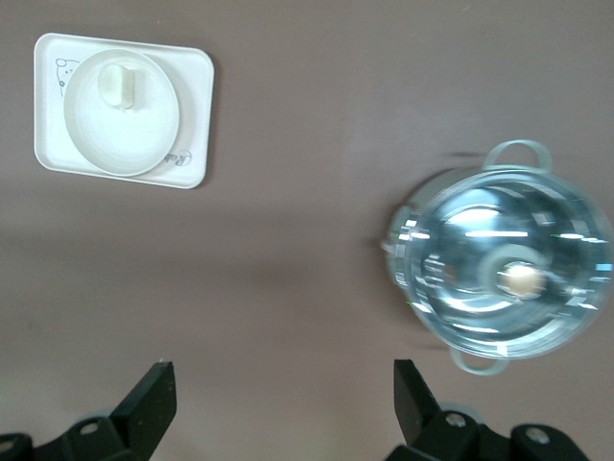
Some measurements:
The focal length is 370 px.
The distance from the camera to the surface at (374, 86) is 0.565 metres.
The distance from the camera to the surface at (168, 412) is 0.142 metres.
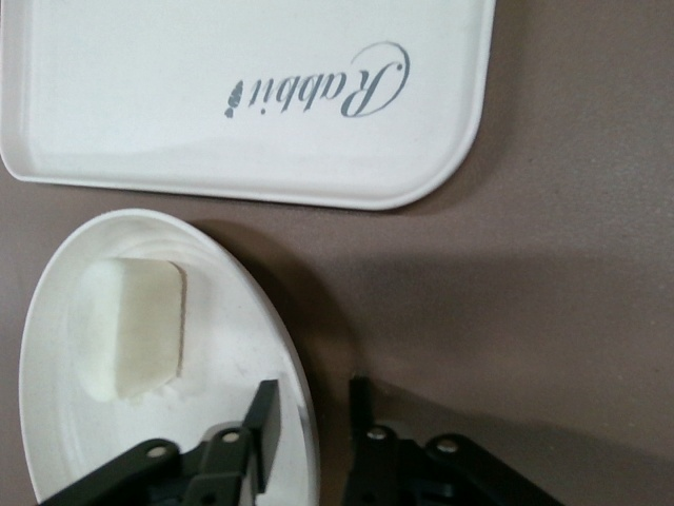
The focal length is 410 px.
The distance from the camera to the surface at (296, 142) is 0.170 metres.
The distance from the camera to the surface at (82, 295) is 0.187 metres.
